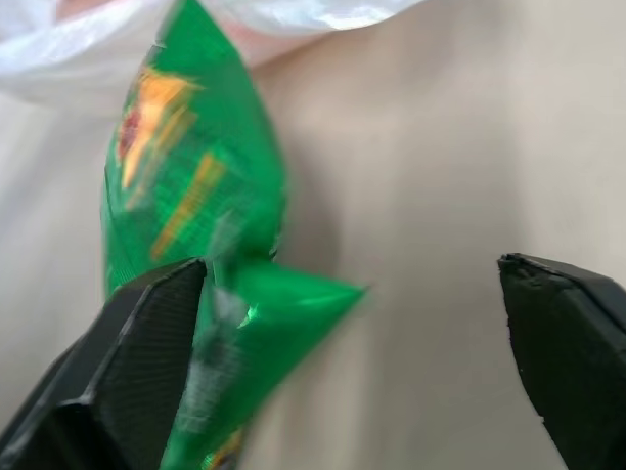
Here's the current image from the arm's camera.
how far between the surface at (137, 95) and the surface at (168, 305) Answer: 8.4 cm.
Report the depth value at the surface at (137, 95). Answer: 12.9 cm.
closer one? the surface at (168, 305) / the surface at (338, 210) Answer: The surface at (168, 305).
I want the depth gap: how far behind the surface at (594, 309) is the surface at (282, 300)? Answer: 2.9 cm.
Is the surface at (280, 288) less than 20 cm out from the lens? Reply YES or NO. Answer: YES.
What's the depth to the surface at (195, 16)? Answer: 13.0 cm.
